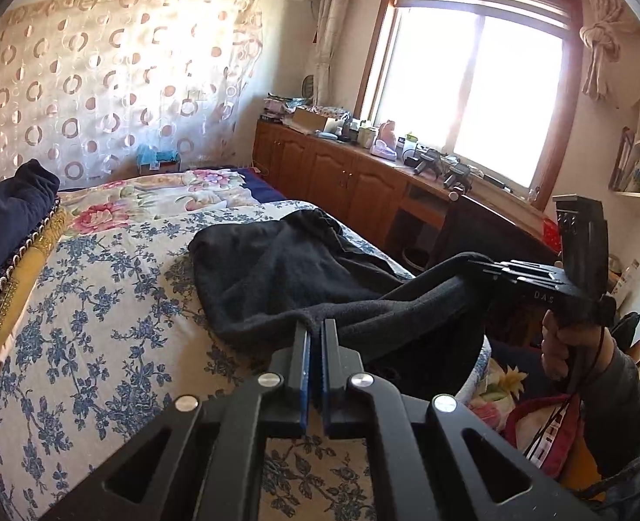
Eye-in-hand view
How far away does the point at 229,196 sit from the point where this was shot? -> 1.14 meters
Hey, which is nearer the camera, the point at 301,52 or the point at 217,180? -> The point at 217,180
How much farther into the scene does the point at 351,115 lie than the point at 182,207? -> 0.86 meters
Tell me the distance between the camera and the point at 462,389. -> 0.24 meters
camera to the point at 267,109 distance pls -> 1.99 meters
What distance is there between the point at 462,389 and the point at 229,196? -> 1.15 meters
